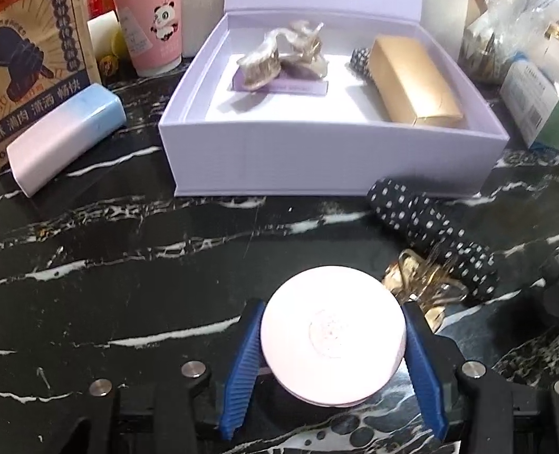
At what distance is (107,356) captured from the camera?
15.3 centimetres

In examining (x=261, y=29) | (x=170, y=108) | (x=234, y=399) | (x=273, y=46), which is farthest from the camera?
(x=261, y=29)

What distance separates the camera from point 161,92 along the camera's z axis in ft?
1.01

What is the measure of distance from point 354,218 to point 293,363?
12.5 cm

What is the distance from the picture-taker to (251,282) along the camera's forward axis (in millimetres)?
180

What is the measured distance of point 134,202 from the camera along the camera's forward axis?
21.7 cm

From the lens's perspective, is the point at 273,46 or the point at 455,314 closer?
the point at 455,314

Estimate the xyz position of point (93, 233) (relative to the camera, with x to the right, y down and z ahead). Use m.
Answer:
(-0.133, 0.005, 0.202)

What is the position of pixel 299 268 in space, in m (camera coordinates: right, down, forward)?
(0.011, 0.024, 0.185)

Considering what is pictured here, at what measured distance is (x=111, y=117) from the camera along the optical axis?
0.25 m

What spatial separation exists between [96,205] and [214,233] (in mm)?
103

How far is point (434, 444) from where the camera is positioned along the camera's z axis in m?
0.12

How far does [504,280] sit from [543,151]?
19.0cm

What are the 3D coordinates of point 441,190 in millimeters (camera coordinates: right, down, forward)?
(115, -26, 209)

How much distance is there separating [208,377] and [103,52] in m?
0.45

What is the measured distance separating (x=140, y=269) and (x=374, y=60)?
0.840ft

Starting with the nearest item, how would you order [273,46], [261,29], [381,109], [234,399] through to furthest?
[234,399] → [273,46] → [381,109] → [261,29]

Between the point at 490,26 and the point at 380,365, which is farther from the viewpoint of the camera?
the point at 490,26

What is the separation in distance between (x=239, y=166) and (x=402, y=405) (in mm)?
164

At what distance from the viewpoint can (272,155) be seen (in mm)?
190

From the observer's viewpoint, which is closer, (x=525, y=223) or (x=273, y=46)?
(x=525, y=223)

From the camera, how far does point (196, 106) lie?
0.24m

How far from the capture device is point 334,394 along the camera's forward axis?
3.64 inches
